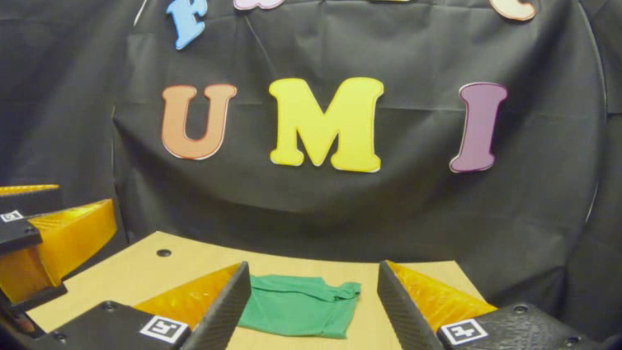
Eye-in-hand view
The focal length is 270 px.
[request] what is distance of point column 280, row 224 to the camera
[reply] 87.2 centimeters.
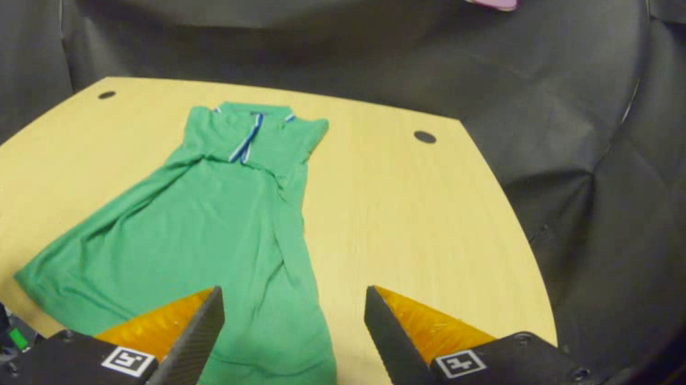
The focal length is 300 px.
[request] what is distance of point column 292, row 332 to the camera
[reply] 26.5 centimeters.
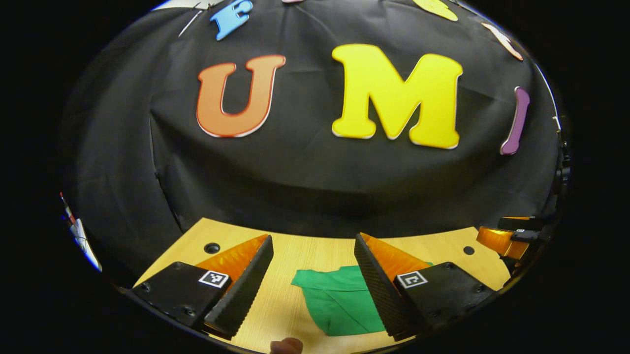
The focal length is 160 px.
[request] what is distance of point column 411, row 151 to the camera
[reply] 34.0 centimeters.
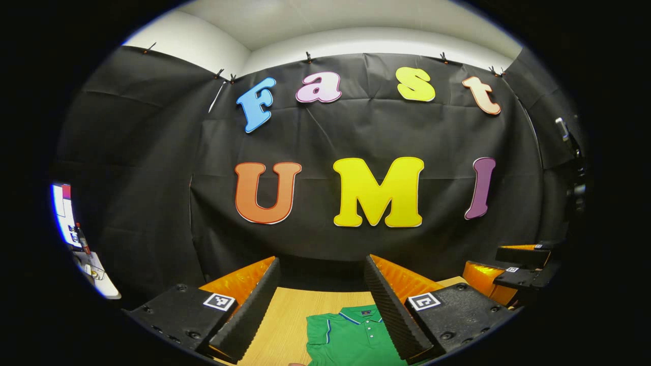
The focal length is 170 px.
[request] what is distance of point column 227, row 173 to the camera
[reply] 63.1 centimeters.
